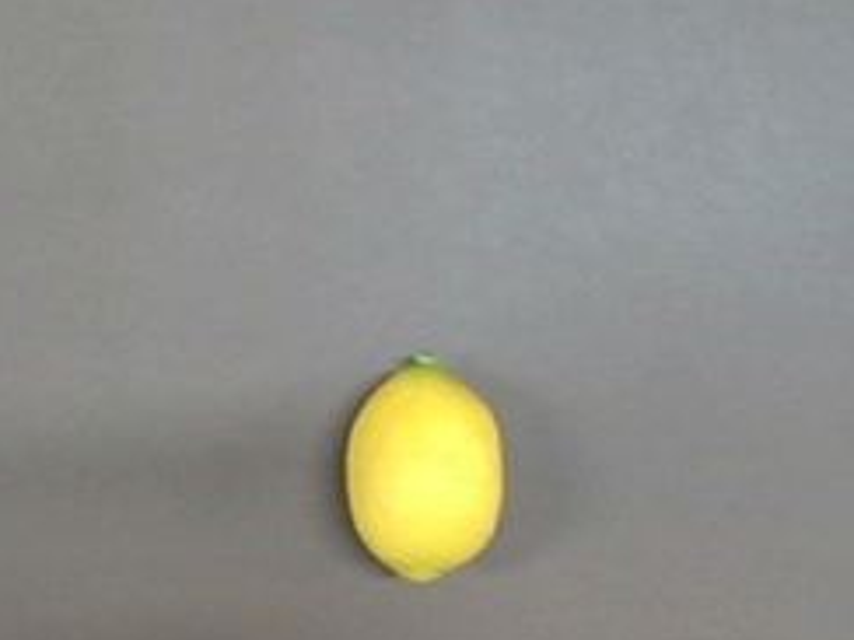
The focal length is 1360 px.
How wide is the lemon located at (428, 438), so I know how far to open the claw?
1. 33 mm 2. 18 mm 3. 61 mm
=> 3. 61 mm
